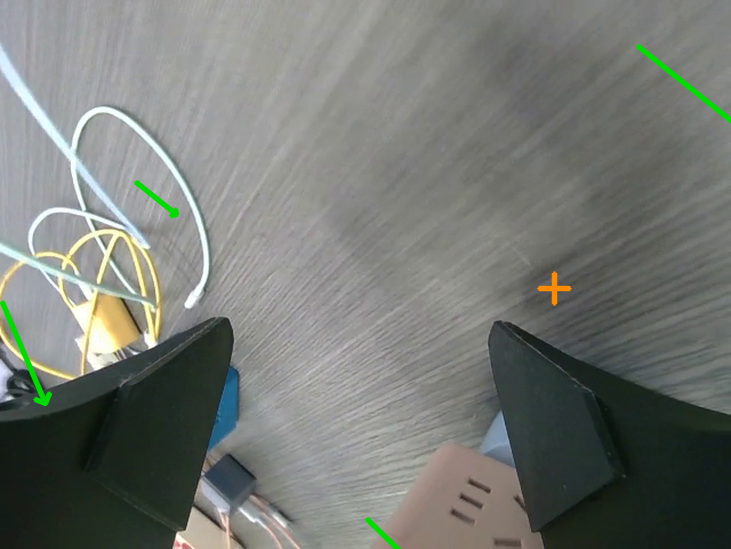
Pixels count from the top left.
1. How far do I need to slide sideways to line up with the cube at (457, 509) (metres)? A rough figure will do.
0.03 m right.
